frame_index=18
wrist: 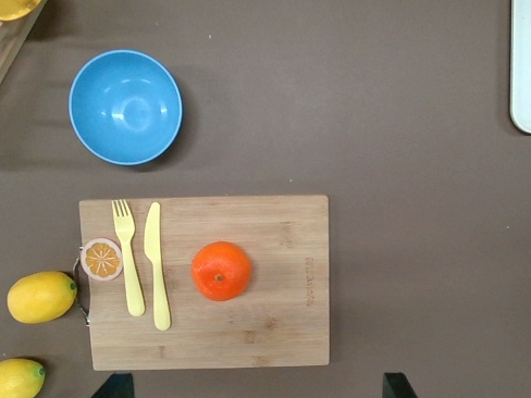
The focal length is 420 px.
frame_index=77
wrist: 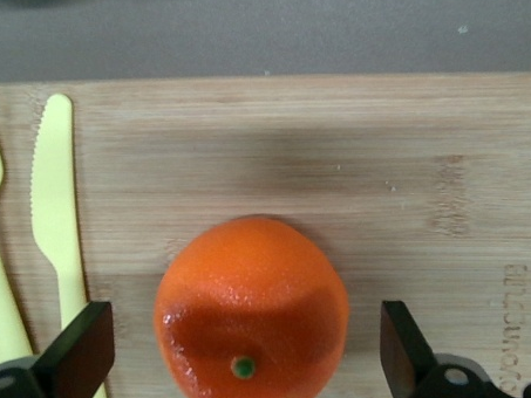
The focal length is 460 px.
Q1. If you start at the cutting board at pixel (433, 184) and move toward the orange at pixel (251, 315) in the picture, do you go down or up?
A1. down

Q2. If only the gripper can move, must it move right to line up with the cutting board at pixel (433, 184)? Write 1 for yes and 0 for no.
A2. 1

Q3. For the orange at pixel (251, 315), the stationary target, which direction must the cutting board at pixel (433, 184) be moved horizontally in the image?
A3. left

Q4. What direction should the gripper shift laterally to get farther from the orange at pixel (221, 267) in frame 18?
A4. right

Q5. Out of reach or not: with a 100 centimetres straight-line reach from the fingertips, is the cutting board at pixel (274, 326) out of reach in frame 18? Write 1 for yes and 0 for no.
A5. 0

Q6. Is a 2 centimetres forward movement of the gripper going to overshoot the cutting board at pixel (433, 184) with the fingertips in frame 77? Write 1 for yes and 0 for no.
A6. 0

